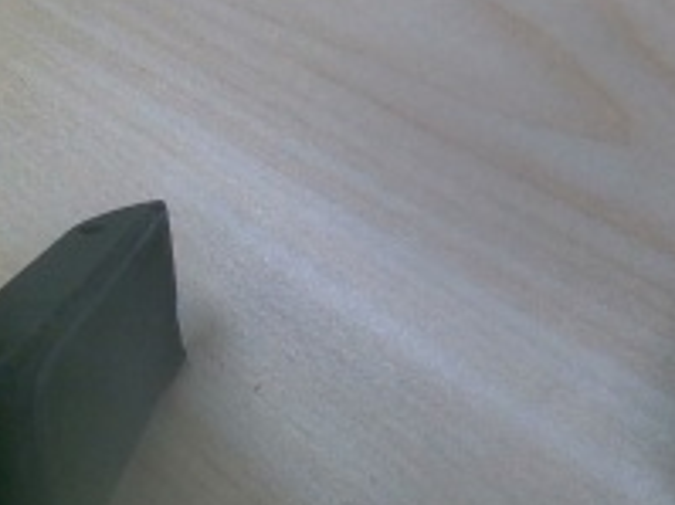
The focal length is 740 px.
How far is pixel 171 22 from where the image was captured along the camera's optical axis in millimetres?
133

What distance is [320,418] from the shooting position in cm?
10.1

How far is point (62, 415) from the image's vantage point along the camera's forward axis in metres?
0.07

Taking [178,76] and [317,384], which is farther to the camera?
[178,76]

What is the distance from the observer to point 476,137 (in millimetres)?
116

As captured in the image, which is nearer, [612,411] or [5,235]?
[612,411]

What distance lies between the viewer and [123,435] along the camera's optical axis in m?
0.08

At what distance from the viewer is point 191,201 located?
0.385 feet

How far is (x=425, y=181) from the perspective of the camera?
0.375 feet

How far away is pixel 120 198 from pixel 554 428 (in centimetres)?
7.4

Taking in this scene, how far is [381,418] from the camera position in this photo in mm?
100

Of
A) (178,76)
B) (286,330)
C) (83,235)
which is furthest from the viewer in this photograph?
(178,76)

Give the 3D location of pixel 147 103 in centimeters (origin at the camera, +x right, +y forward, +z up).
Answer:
(-3.2, 12.6, 2.5)

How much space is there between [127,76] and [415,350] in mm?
69

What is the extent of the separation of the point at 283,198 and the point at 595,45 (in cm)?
5.9

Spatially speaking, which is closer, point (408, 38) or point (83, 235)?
point (83, 235)

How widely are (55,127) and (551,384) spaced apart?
0.09 m

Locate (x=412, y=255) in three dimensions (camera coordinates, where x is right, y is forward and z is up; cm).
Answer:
(1.1, 11.0, 0.0)

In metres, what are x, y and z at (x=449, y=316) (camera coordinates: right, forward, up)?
(0.016, 0.105, -0.009)

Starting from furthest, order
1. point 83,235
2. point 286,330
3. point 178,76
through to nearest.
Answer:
point 178,76 > point 286,330 > point 83,235

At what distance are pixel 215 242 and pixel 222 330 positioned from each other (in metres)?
0.01

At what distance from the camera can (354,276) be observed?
4.30 inches

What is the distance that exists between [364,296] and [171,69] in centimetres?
5.4
